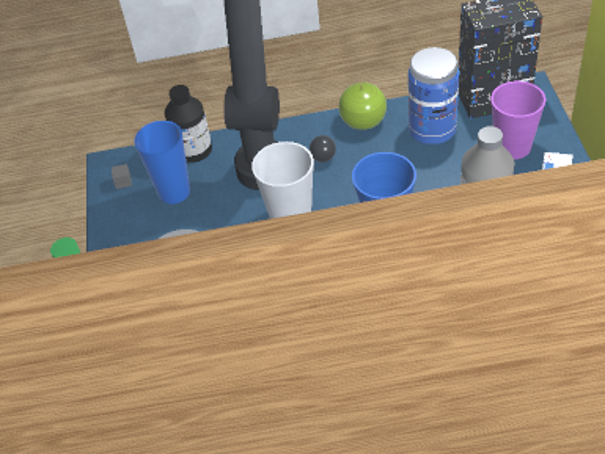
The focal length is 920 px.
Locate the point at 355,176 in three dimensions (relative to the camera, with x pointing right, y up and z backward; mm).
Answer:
(73, 69, -1258)

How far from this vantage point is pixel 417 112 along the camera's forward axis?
1337 millimetres

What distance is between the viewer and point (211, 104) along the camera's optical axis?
2393mm

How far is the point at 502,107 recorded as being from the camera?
133.5cm

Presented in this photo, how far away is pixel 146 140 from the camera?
130.8cm

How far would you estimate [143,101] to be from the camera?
2426 mm

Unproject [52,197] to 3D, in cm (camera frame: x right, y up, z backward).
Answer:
(-61.2, 7.3, -222.8)

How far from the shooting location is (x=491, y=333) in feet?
2.131

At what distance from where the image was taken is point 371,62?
244.1cm

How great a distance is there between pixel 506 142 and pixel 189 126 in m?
0.458

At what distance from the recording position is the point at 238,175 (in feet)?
4.437

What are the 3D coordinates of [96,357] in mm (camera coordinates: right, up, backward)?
(-135, -85, -597)

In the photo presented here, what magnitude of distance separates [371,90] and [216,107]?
1067 mm

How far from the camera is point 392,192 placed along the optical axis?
4.298ft
